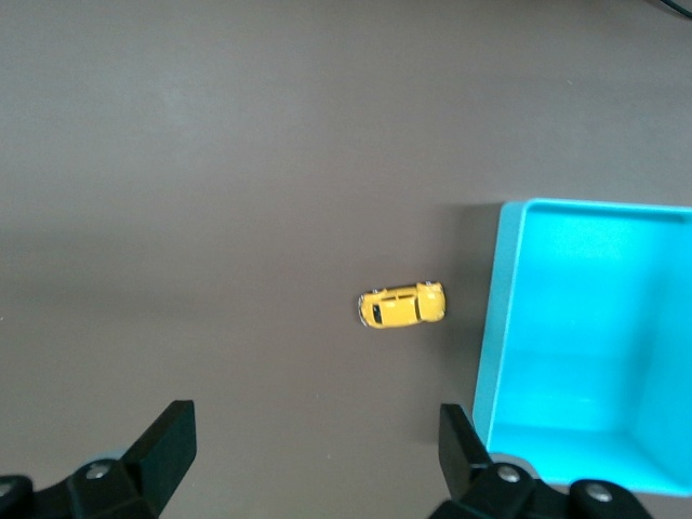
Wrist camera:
Work out how far the yellow beetle car is from the camera's viewpoint. (in cm)
roughly 50.9 centimeters
Distance from the end of the fingers to the turquoise bin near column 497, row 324, please. (in cm)
roughly 35.1 centimeters
How much lateral travel brings the tool tip in line with the yellow beetle car in cm?
8.0 centimeters right
